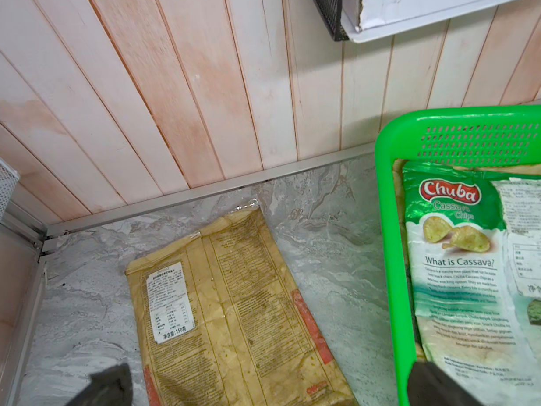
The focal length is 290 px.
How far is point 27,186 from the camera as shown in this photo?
1.496 ft

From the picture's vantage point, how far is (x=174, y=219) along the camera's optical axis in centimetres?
46.7

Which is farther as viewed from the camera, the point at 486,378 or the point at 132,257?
the point at 132,257

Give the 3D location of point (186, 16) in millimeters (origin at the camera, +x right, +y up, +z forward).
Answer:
(-94, 195, 330)

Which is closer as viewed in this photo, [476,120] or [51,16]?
[51,16]

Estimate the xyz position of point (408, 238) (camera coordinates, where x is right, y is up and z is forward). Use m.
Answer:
(0.157, -0.039, 0.337)

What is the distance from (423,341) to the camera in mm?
279

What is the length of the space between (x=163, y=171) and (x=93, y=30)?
20.3 cm

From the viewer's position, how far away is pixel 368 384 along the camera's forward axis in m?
0.31

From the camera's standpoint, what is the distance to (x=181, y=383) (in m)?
0.33

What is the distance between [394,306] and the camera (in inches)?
10.13

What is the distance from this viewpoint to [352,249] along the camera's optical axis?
393mm

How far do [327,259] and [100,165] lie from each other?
36.3cm

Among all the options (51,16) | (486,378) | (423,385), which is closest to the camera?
(423,385)

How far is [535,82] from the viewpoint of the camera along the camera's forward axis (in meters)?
0.47

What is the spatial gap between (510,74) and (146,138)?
21.93 inches

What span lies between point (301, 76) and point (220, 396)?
381mm

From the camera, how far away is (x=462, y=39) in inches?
15.81

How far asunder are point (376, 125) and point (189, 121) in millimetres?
296

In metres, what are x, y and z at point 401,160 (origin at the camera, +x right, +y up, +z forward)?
(0.167, 0.050, 0.375)

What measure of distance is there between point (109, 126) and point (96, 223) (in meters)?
0.17

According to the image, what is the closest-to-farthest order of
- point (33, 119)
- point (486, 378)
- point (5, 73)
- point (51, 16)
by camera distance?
point (486, 378) < point (51, 16) < point (5, 73) < point (33, 119)

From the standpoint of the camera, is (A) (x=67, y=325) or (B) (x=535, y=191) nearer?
(B) (x=535, y=191)
